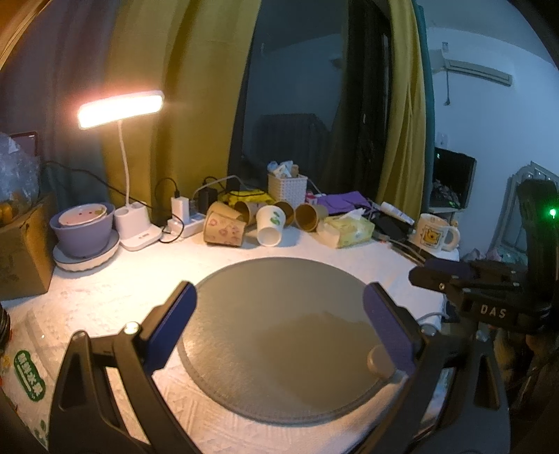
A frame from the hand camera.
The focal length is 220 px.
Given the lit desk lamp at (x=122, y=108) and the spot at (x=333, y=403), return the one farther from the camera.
the lit desk lamp at (x=122, y=108)
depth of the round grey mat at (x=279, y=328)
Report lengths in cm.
26.1 cm
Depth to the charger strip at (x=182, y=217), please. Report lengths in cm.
48.1 cm
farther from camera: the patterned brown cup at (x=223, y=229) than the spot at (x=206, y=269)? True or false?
true
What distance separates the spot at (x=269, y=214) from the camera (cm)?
48.9 cm
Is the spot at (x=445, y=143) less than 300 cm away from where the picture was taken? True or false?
true
